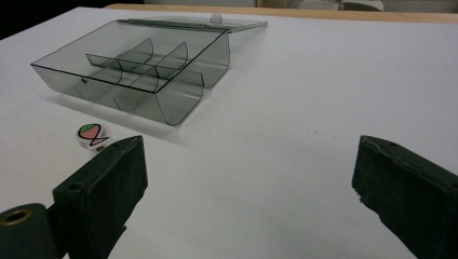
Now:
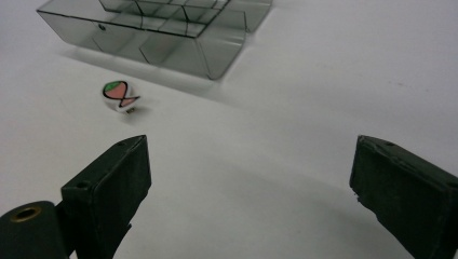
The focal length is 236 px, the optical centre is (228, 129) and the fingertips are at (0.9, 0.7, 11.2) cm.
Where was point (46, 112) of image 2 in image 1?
[23, 149]
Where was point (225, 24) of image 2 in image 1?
[184, 81]
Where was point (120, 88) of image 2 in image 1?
[93, 130]
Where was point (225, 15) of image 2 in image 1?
[184, 75]
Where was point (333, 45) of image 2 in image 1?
[271, 101]
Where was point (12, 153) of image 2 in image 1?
out of view
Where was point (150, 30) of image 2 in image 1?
[122, 85]
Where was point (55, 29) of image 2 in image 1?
[45, 79]
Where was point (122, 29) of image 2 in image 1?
[100, 83]
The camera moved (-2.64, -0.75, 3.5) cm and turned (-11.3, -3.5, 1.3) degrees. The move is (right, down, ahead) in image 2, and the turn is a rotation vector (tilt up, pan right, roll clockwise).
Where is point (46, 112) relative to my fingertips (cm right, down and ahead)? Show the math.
In image 1: (23, 149)
Lens distortion: small
With the camera's turn undone = (23, 149) rotated by (11.3, 3.5, -1.3) degrees = (47, 107)
Parallax in y = 107 - 112 = -5 px, too small to triangulate
Estimated depth: about 19.8 cm
Right of the camera = (x - centre x) * depth / focal length = (46 - 228) * 19.8 / 236 = -15.3 cm
Down from the camera = (y - centre y) * depth / focal length = (112 - 129) * 19.8 / 236 = -1.4 cm
Offset = (right, down, depth) - fingertips = (-15.3, -1.4, 19.8) - (0.9, 0.7, 11.2) = (-16.2, -2.1, 8.6) cm
Would the fingertips close on that exact spot? no
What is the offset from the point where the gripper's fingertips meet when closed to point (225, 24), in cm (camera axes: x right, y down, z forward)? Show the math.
In image 1: (184, 81)
Lens distortion: small
With the camera's turn undone = (184, 81) rotated by (11.3, 3.5, -1.3) degrees = (195, 31)
Parallax in x = 195 - 225 = -30 px
Pixels from centre = 195 - 228 = -33 px
Depth = (focal length * move right - pixels from centre * move ahead) / parallax = (236 * (-2.64) - (-33) * 3.5) / (-30) = (-623.04 - (-115.5)) / (-30) = -507.54 / (-30) = 16.9 cm
Right of the camera = (x - centre x) * depth / focal length = (225 - 228) * 16.9 / 236 = -0.2 cm
Down from the camera = (y - centre y) * depth / focal length = (24 - 129) * 16.9 / 236 = -7.5 cm
Offset = (right, down, depth) - fingertips = (-0.2, -7.5, 16.9) - (0.9, 0.7, 11.2) = (-1.1, -8.2, 5.7) cm
Would the fingertips close on that exact spot? no
